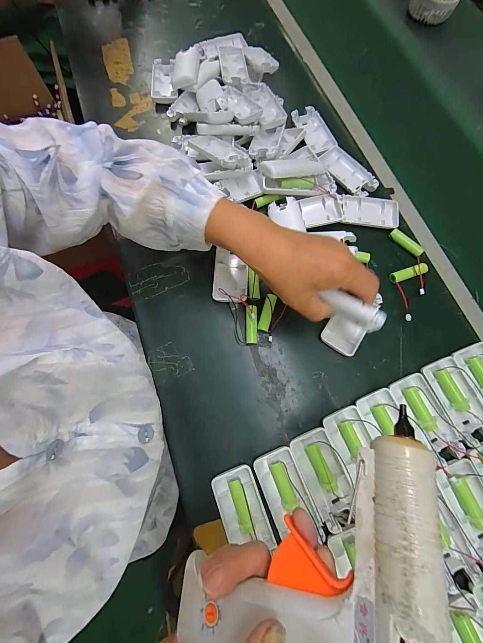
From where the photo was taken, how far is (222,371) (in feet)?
1.188

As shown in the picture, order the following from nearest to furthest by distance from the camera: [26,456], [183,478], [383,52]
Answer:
[26,456] < [183,478] < [383,52]

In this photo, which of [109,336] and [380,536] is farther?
[109,336]

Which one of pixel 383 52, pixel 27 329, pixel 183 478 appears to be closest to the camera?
pixel 27 329

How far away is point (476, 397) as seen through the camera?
0.341 m

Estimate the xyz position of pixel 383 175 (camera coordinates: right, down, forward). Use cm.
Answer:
(22.4, -23.5, 42.7)

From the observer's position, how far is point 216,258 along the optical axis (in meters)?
0.380

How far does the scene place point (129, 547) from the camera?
0.755 feet

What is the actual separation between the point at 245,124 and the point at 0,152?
325 mm

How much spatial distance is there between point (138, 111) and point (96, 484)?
1.786 ft

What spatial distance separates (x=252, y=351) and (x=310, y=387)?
0.271 ft

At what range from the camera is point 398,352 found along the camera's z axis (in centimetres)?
36.5

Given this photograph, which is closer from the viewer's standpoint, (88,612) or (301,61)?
(88,612)

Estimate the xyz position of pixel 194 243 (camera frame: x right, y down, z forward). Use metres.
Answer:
(-0.051, -0.088, 0.297)

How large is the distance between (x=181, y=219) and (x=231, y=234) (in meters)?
0.051

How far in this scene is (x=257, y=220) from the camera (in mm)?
258

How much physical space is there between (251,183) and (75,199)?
0.861 ft

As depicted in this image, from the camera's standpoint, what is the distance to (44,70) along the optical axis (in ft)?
1.915

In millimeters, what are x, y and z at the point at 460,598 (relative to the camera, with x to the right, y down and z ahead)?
(211, 262, 304)

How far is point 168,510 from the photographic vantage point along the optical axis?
1.288ft

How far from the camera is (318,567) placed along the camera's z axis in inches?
8.08

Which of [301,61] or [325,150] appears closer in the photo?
[325,150]

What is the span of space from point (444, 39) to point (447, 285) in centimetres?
55.0
